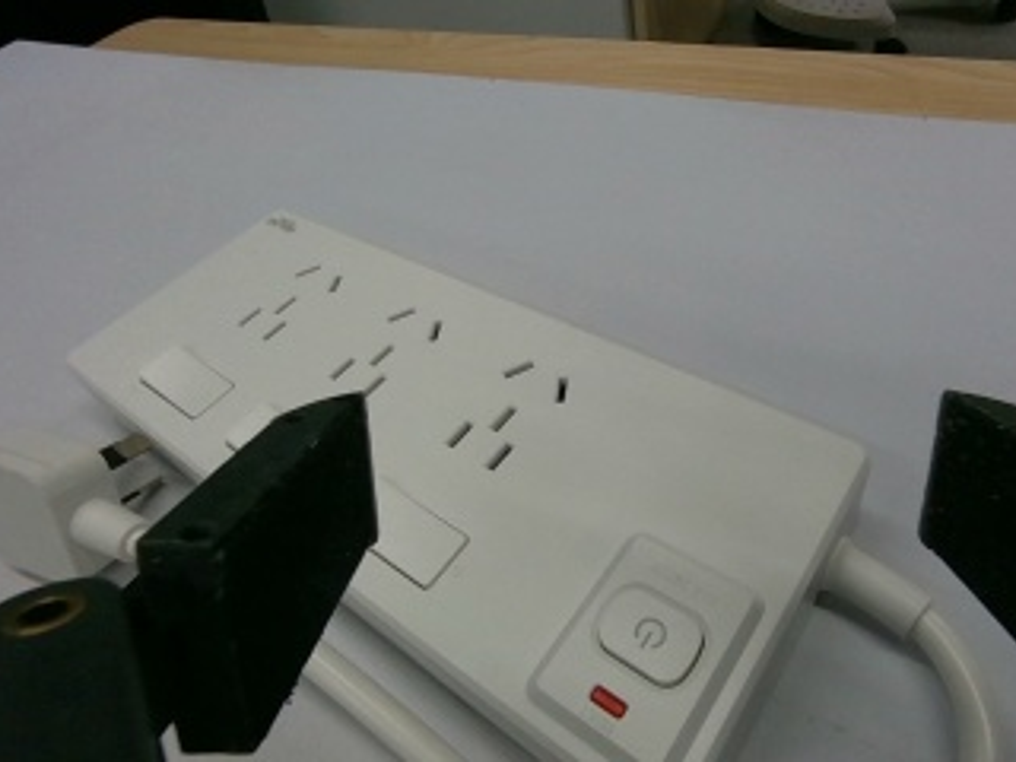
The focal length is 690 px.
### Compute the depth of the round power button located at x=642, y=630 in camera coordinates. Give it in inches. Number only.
5

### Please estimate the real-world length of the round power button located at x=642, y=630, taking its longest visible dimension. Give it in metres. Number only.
0.02

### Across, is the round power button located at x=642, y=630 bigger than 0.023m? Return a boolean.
false

